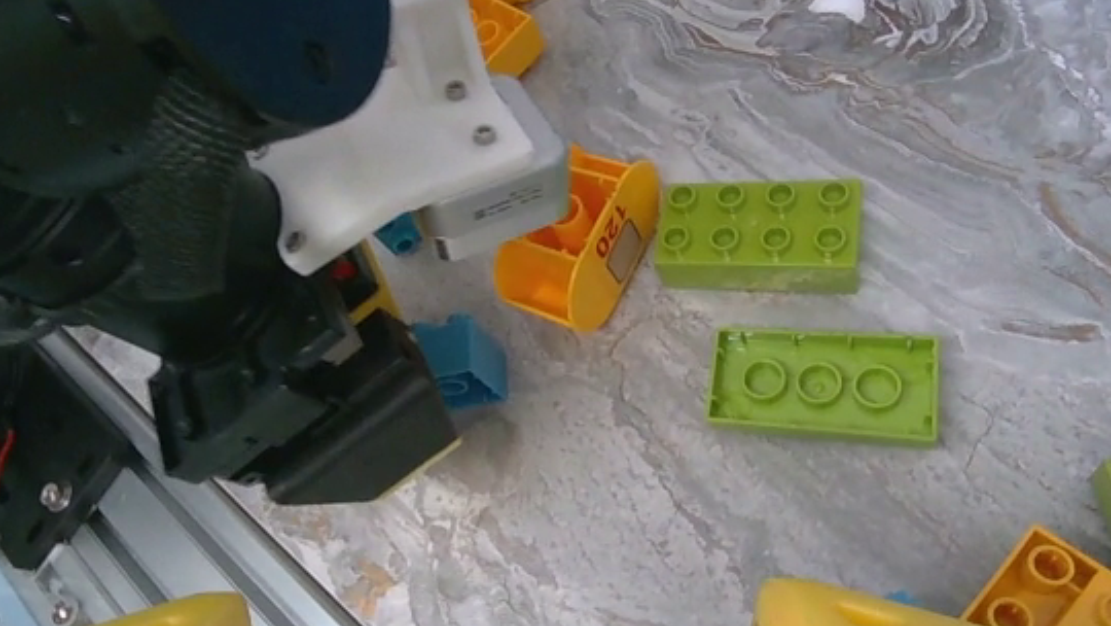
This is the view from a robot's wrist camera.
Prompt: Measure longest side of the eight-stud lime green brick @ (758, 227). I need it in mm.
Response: About 63 mm.

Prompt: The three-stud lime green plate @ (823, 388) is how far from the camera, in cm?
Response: About 24.1 cm from the camera.

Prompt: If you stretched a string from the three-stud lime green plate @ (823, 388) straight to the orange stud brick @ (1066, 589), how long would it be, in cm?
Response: roughly 7.7 cm

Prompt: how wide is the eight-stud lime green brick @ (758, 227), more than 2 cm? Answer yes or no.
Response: yes

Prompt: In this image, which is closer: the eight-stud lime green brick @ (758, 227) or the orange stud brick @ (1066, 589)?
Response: The closer one is the orange stud brick.

